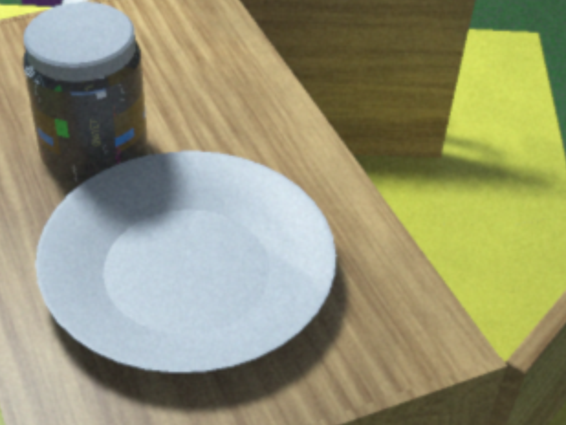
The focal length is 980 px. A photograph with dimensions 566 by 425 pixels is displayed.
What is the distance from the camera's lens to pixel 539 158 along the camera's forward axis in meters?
1.07

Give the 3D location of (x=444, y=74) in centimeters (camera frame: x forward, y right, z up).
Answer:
(98.0, 15.8, 13.6)

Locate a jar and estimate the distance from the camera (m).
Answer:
[85, 88], 0.634 m

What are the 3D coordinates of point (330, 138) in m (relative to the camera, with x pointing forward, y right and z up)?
(0.743, 0.036, 0.056)

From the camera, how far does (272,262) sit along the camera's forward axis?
644 millimetres

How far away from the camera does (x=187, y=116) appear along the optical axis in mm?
755

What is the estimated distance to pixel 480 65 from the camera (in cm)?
118.2

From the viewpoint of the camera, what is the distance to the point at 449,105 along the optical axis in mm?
1007

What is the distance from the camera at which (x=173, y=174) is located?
685mm

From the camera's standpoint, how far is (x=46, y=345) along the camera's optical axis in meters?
0.59

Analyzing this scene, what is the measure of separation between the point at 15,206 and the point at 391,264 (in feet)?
0.87

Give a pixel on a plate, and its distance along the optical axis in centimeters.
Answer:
(185, 261), 64.3 centimeters

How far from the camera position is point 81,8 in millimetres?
667
